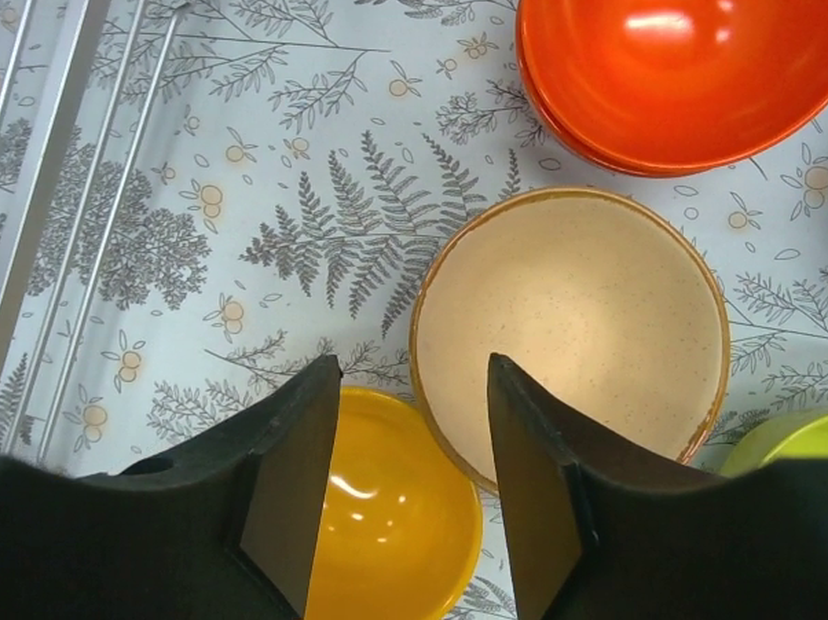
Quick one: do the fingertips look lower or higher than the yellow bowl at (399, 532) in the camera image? The fingertips are higher in the camera image.
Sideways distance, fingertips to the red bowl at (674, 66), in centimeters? It's 10 cm to the right.
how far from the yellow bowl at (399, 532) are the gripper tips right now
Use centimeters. 14 cm, roughly.
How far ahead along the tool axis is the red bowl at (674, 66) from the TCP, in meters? 0.12 m in the pointing direction.
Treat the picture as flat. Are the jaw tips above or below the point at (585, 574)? In the picture, the jaw tips are above the point at (585, 574).
